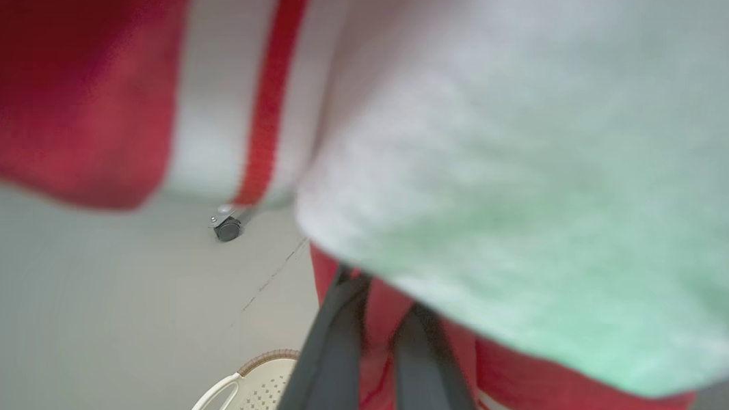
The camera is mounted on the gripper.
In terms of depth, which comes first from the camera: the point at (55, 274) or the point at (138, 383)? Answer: the point at (138, 383)
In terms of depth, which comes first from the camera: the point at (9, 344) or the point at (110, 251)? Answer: the point at (9, 344)
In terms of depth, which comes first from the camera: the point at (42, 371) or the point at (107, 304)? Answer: the point at (42, 371)
